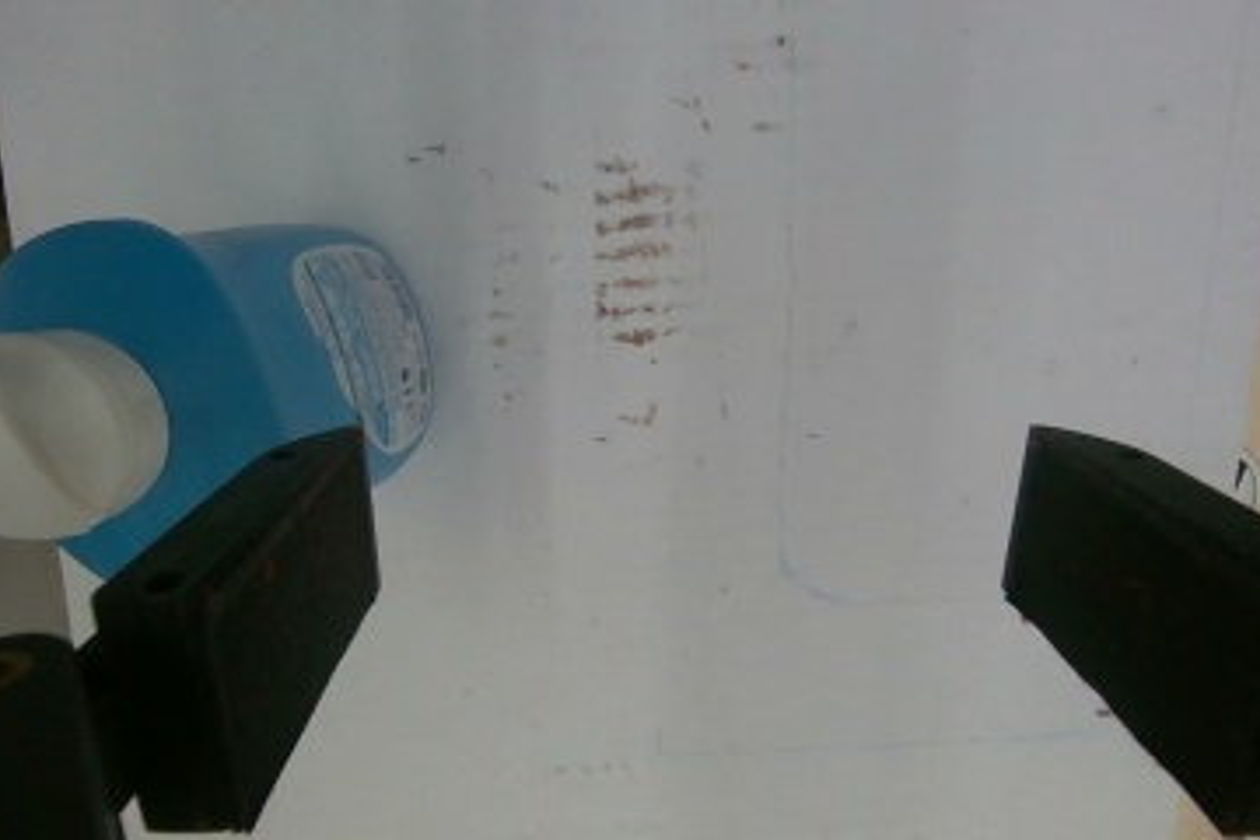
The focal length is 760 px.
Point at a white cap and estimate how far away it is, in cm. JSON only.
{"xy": [22, 411], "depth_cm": 10.8}
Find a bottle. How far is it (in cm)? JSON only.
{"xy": [169, 351], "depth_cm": 13.8}
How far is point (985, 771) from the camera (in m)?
0.35
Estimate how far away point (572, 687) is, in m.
0.34
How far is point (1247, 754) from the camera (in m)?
0.07
